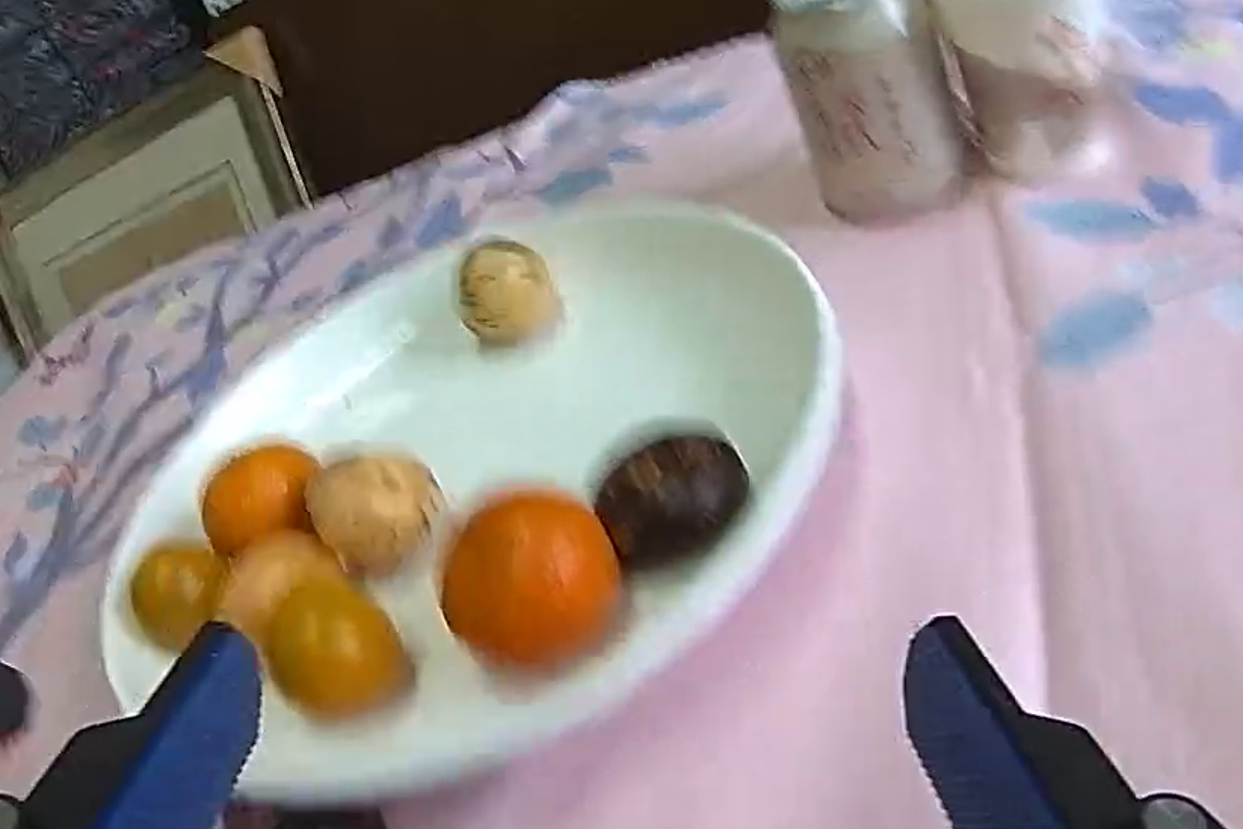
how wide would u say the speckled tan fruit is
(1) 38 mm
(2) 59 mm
(1) 38 mm
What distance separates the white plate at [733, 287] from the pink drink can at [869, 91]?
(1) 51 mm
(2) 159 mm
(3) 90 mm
(3) 90 mm
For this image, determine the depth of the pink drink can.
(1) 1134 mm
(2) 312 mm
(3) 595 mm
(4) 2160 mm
(2) 312 mm
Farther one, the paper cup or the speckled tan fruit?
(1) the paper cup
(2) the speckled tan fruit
(2) the speckled tan fruit
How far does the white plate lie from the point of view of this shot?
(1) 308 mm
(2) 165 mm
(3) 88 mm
(1) 308 mm
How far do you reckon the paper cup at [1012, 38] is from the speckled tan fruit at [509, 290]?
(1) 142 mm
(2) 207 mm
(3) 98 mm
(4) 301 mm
(2) 207 mm
